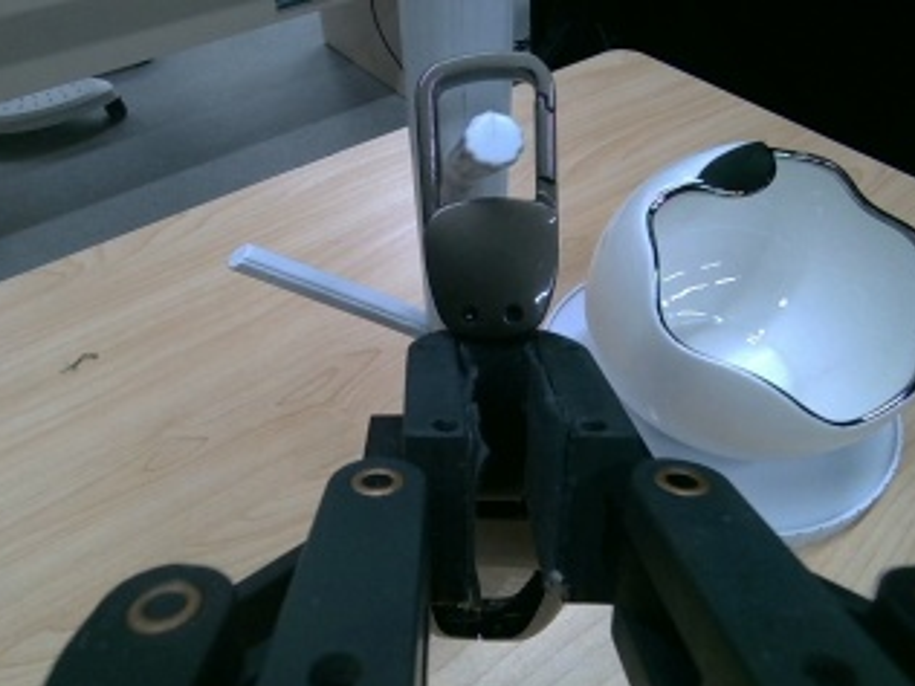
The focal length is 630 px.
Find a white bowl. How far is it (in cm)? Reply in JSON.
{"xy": [771, 290], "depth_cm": 30.0}
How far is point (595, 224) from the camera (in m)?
0.407
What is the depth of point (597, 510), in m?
0.082
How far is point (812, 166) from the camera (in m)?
0.268
